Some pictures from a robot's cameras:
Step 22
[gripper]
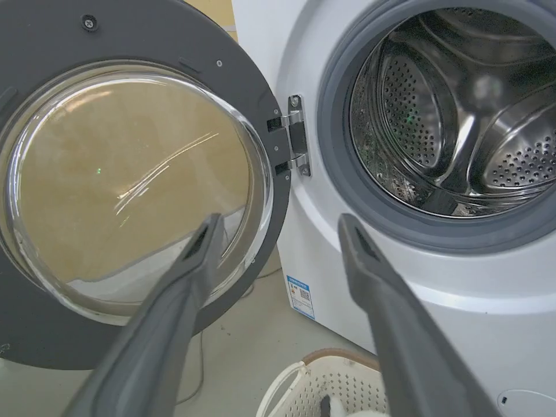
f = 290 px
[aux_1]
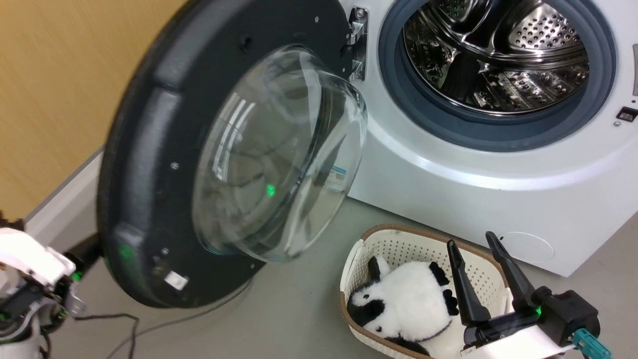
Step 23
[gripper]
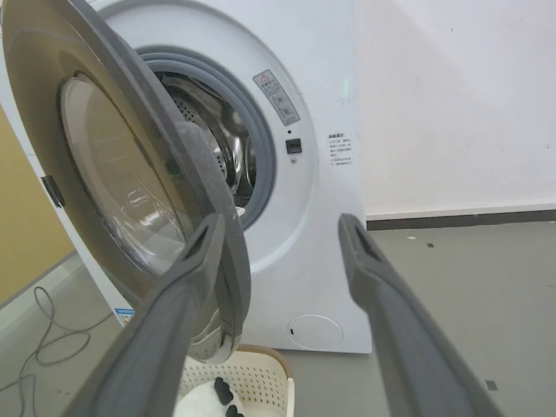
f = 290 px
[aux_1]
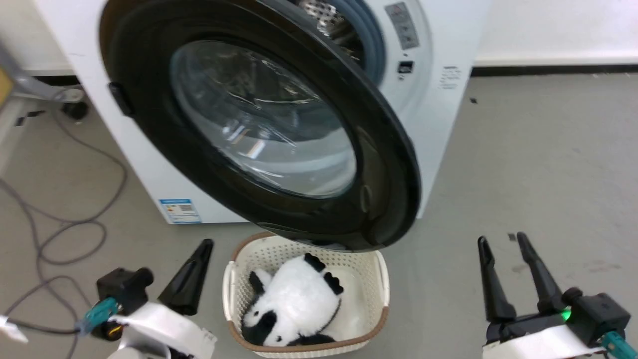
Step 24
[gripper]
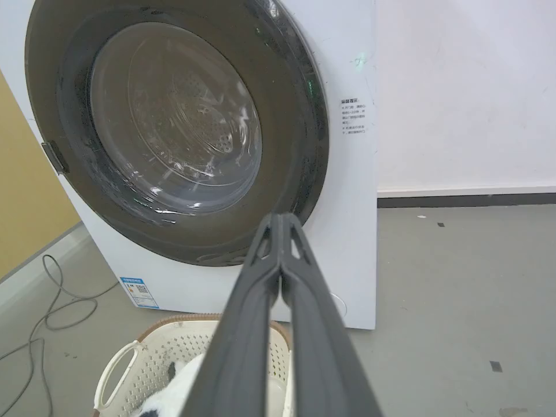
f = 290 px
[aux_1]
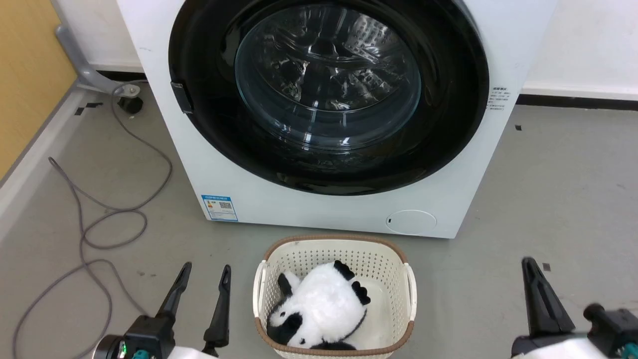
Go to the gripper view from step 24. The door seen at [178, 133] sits 19.7 in from the camera.
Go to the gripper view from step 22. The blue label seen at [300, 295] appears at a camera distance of 27.0 in.
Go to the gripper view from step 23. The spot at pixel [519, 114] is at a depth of 30.7 in.
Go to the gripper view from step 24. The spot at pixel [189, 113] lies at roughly 18.6 in from the camera.
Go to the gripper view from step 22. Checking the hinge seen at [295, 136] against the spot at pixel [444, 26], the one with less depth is the hinge seen at [295, 136].
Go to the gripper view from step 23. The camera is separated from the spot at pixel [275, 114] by 16.3 in.
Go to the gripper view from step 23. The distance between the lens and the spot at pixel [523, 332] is 23.5 in.
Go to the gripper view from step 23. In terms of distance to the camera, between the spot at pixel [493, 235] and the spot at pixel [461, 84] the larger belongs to the spot at pixel [493, 235].
